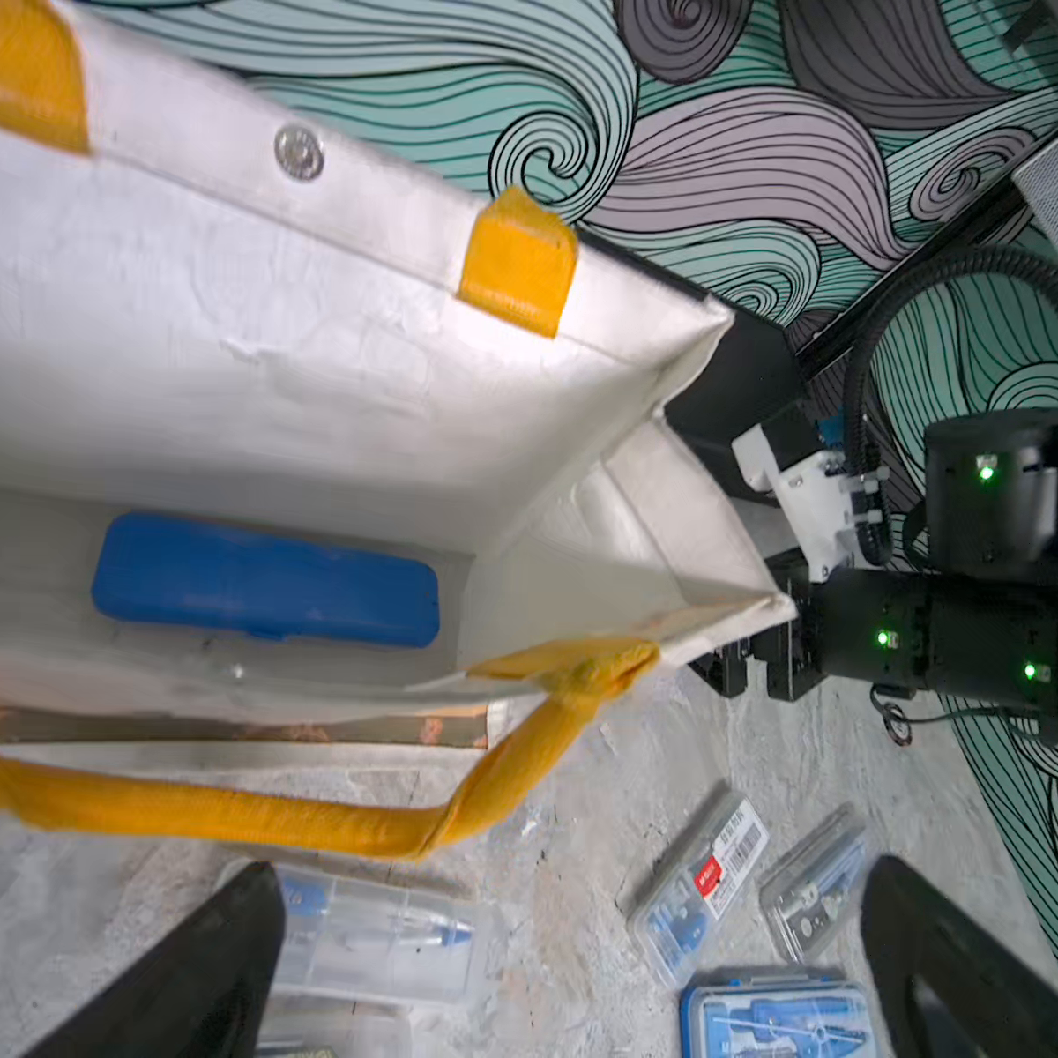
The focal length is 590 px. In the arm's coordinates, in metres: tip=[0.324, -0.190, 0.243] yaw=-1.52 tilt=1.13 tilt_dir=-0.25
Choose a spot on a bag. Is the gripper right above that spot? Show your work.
Bag: at (93, 292)
Spot straight below the gripper: (294, 926)
Gap right in the picture ≈ -0.118 m
Gap up in the picture ≈ 0.141 m
Picture right, in the arm's axes = (cos(yaw), sin(yaw)) = (cos(-1.52), sin(-1.52)) = (0.051, -0.999)
Picture up, in the arm's axes = (-sin(yaw), cos(yaw)) = (0.999, 0.051)
Move = gap right · picture right + gap up · picture up = -0.118 · (0.051, -0.999) + 0.141 · (0.999, 0.051) = (0.135, 0.125) m
Target = tip + move = (0.324, -0.190) + (0.135, 0.125) = (0.459, -0.065) m
Length of the move = √(0.135² + 0.125²) = 0.184 m
Lined up (within 0.02 m)? 0.184 ≥ 0.02, so no
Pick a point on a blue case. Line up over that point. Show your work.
Blue case: at (182, 570)
Spot straight below the gripper: (294, 926)
Gap right in the picture ≈ -0.086 m
Gap up in the picture ≈ 0.130 m
Picture right, in the arm's axes = (cos(yaw), sin(yaw)) = (cos(-1.52), sin(-1.52)) = (0.051, -0.999)
Picture up, in the arm's axes = (-sin(yaw), cos(yaw)) = (0.999, 0.051)
Move = gap right · picture right + gap up · picture up = -0.086 · (0.051, -0.999) + 0.130 · (0.999, 0.051) = (0.125, 0.093) m
Target = tip + move = (0.324, -0.190) + (0.125, 0.093) = (0.449, -0.097) m
Length of the move = √(0.125² + 0.093²) = 0.156 m
Lined up to begin with (within 0.02 m)? 0.156 ≥ 0.02, so no
